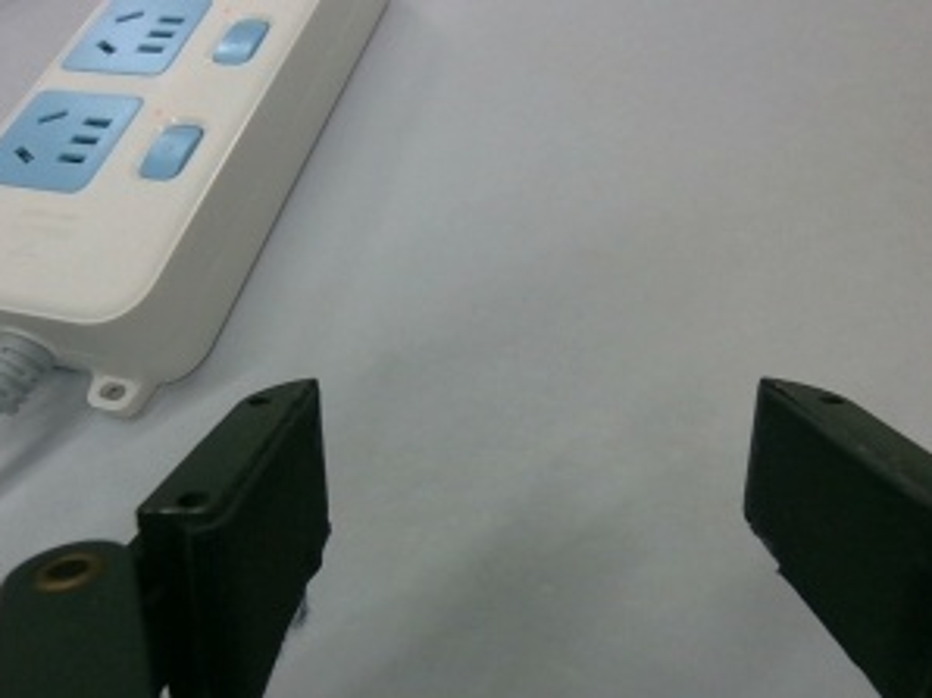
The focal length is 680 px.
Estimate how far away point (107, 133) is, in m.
0.17
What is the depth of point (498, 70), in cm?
21.0
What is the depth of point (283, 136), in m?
0.18
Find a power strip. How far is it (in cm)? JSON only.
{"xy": [82, 248], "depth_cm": 15.2}
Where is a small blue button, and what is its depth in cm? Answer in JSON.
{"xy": [170, 154], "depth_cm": 16.4}
